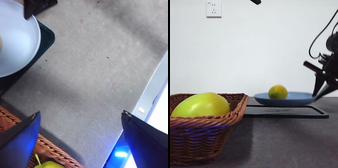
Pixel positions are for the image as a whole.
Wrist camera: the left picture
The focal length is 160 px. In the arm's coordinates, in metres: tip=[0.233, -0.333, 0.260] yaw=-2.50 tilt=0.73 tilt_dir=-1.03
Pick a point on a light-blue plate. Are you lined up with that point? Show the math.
Light-blue plate: pixel (20, 42)
Going straight down, the gripper lands at: (72, 134)
Error right in the image ≈ -0.140 m
Error up in the image ≈ 0.229 m
Image right, in the arm's axes = (cos(yaw), sin(yaw)) = (cos(-2.50), sin(-2.50)) = (-0.801, -0.598)
Image up, in the arm's axes = (-sin(yaw), cos(yaw)) = (0.598, -0.801)
Move = error right × image right + error up × image up = -0.140 × (-0.801, -0.598) + 0.229 × (0.598, -0.801) = (0.249, -0.100) m
Goal = tip + move = (0.233, -0.333) + (0.249, -0.100) = (0.482, -0.433) m
Length of the move = √(0.249² + (-0.100)²) = 0.268 m
Lined up (within 0.02 m)? 0.268 ≥ 0.02, so no
